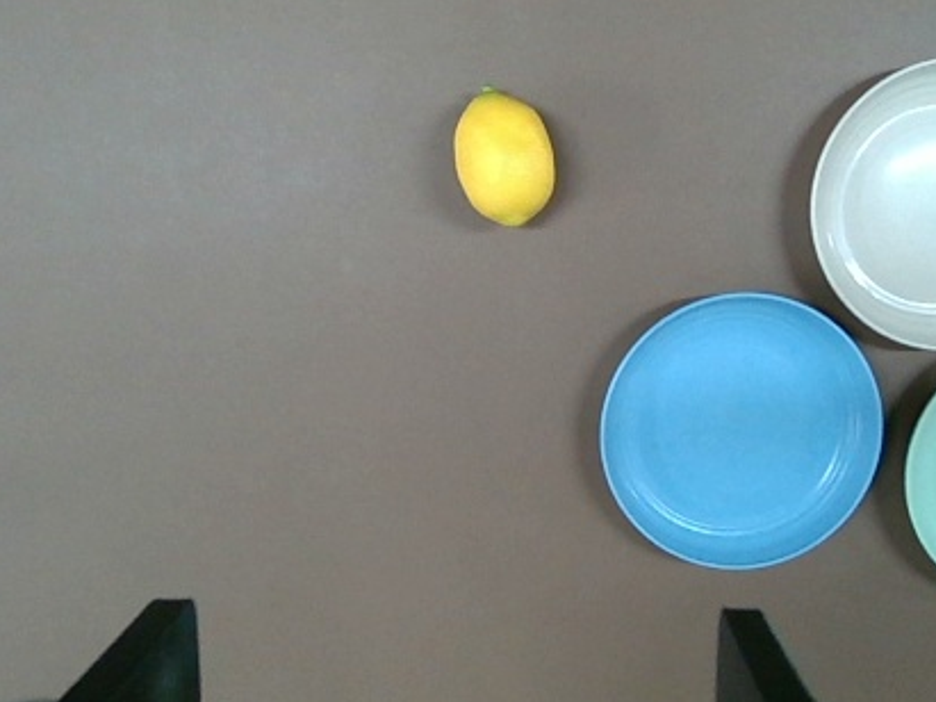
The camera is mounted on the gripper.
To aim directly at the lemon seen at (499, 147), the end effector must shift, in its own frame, up.
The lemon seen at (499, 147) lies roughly 42.7 cm from the fingertips.
